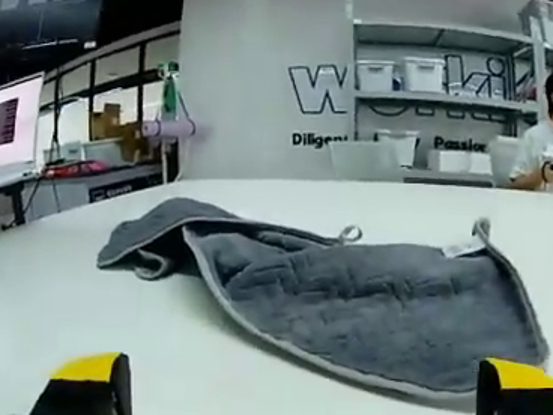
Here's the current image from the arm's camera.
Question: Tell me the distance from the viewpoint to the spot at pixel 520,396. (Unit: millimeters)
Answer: Roughly 56 millimeters from the viewpoint.

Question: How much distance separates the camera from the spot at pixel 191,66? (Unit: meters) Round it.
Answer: It's roughly 3.36 meters from the lens.

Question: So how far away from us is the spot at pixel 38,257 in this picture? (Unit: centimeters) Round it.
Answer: Estimated at 38 centimeters.

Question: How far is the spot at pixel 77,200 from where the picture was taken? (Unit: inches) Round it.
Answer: The camera is 82 inches from the spot at pixel 77,200.

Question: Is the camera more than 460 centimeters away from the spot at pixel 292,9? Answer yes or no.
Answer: No.

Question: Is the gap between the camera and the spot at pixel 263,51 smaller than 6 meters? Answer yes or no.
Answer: Yes.

